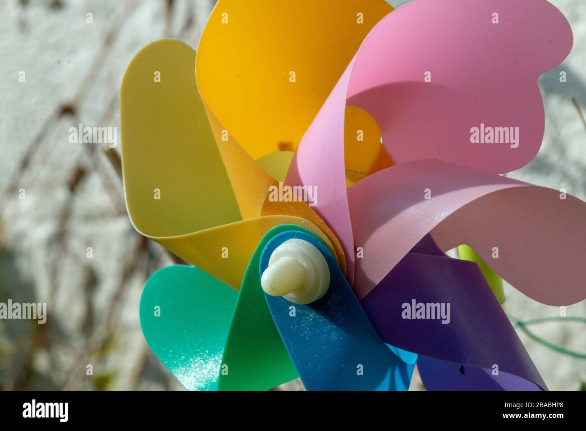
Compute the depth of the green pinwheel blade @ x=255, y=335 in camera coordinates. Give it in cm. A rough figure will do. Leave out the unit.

24

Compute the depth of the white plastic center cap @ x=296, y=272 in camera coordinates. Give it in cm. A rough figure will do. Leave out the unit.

21

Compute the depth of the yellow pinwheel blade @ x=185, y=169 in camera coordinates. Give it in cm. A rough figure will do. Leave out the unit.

25

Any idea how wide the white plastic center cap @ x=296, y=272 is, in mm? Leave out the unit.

17

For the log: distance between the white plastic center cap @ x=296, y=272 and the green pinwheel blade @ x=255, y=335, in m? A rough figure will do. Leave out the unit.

0.03

